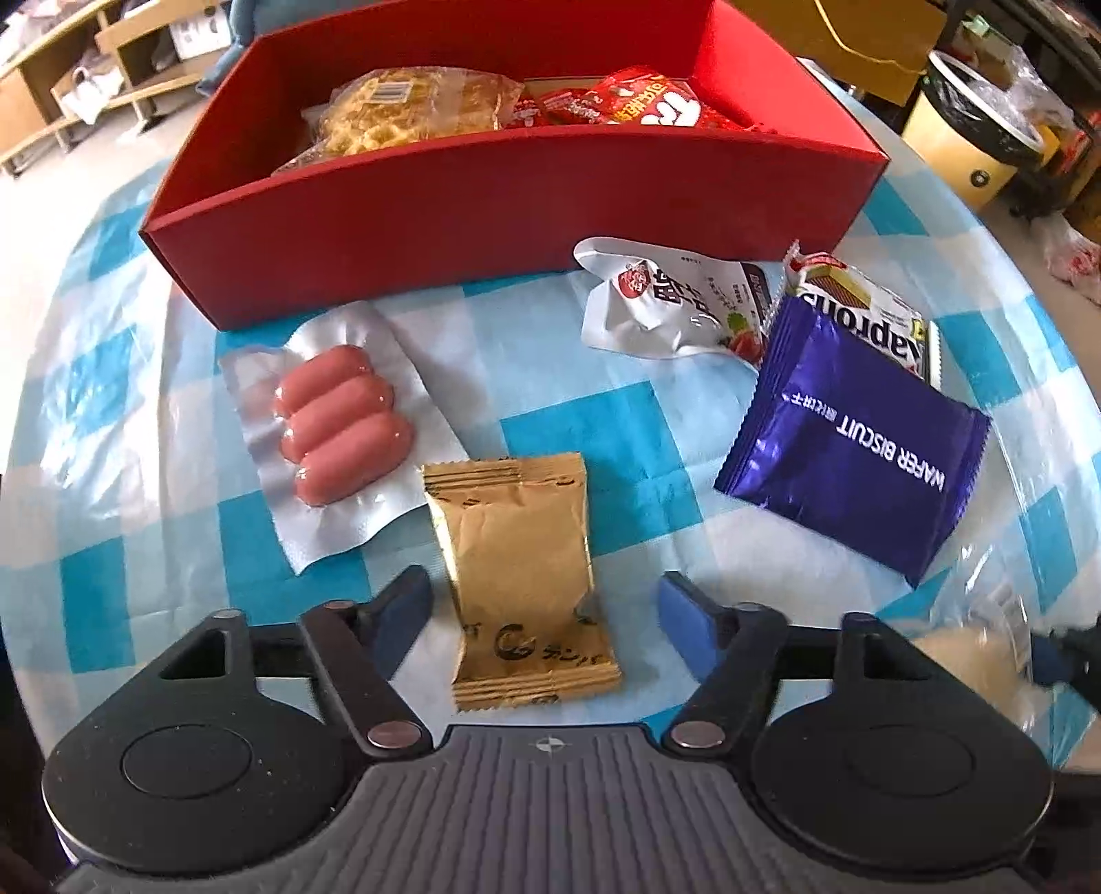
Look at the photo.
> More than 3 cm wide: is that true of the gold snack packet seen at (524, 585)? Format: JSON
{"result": true}
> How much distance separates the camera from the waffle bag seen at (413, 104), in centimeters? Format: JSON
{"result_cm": 17.1}
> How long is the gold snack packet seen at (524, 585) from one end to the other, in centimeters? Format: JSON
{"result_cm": 7.5}
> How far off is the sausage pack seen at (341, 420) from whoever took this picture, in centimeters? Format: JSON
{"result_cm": 15.9}
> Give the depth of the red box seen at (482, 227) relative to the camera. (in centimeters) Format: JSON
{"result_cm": 16.7}
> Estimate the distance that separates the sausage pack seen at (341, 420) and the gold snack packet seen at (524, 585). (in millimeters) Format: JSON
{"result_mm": 79}
